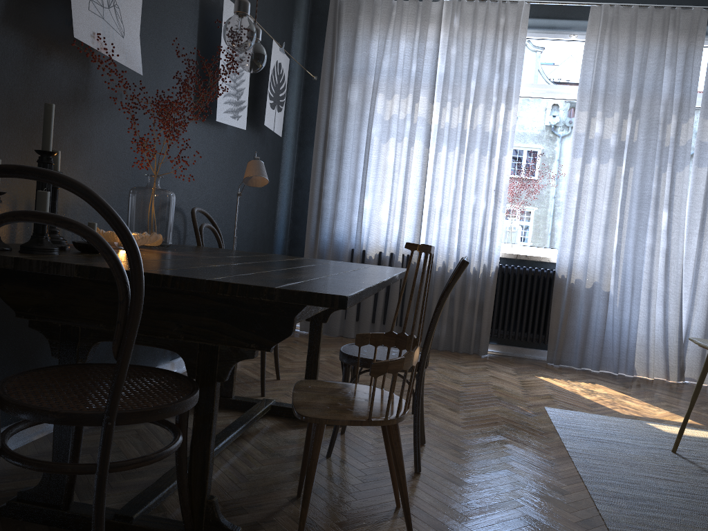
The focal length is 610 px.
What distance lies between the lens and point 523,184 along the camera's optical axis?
518 cm

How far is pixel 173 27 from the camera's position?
2.96 m

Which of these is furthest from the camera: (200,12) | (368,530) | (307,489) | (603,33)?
(603,33)

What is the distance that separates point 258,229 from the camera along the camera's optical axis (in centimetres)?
455

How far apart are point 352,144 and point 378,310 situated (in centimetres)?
137

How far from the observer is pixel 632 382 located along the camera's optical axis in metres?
4.43

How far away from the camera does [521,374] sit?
4322mm

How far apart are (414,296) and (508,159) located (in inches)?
51.7

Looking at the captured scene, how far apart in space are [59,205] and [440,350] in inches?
130

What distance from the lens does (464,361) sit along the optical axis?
460 cm

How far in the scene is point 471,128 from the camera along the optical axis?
15.8ft

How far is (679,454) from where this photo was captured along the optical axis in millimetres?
2818

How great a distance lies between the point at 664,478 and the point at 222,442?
5.78 feet

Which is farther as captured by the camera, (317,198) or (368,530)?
(317,198)

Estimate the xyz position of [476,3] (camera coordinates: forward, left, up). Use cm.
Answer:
(476, -95, 211)

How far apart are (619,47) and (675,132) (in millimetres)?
768

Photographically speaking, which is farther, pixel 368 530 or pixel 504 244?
pixel 504 244

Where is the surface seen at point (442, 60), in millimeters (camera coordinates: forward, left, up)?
(4869, -700, 1706)

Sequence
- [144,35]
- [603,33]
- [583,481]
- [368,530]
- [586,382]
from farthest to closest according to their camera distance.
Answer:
1. [603,33]
2. [586,382]
3. [144,35]
4. [583,481]
5. [368,530]

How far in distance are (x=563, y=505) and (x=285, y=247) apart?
3.58 metres

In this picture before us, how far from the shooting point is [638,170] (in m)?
4.66

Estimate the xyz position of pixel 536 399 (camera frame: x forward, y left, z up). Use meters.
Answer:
(3.61, -1.07, -0.73)

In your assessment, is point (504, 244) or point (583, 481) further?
point (504, 244)
